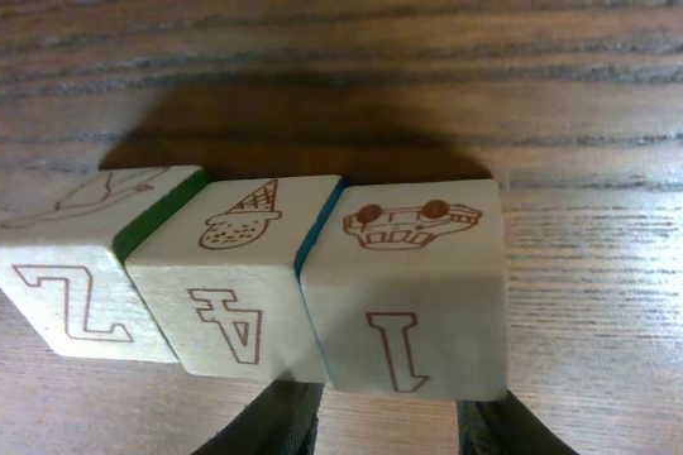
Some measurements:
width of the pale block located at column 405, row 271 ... 3.0 centimetres.
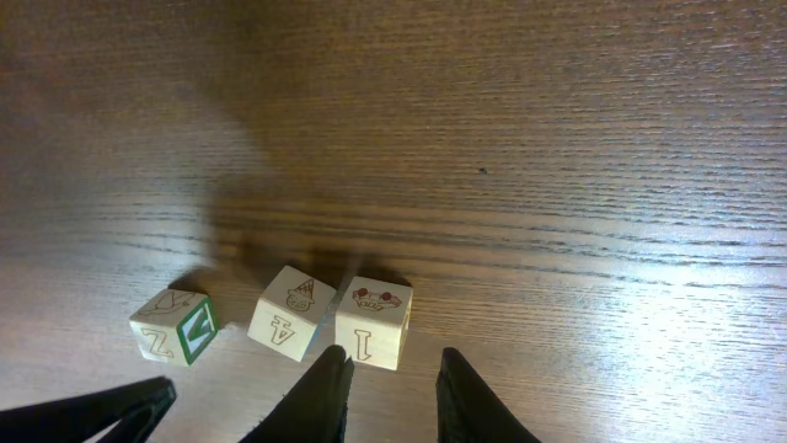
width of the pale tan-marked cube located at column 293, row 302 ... 3.0 centimetres.
